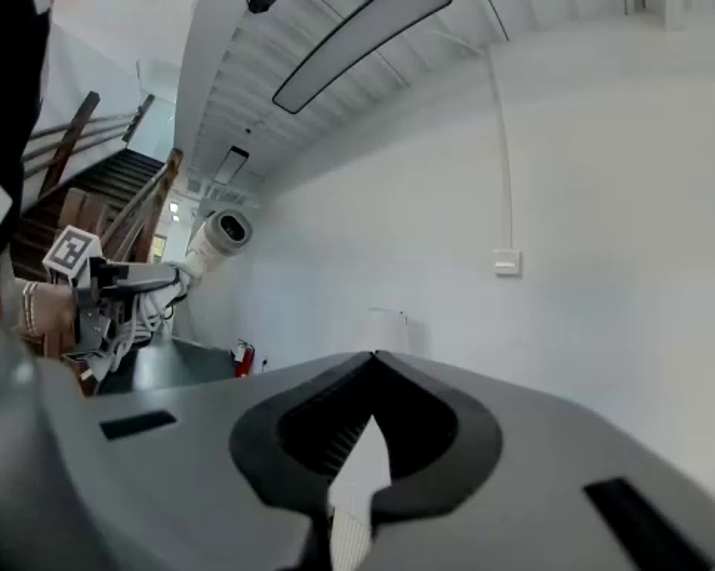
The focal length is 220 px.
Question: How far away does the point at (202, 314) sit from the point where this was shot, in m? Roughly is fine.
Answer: 4.28 meters

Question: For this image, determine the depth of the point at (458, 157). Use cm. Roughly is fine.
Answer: 88 centimeters

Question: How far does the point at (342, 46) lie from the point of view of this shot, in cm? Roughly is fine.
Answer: 71 centimeters

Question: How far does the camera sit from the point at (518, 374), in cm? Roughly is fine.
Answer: 60 centimeters

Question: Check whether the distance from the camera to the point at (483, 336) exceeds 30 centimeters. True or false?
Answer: True

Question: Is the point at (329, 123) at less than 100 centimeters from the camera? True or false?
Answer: False

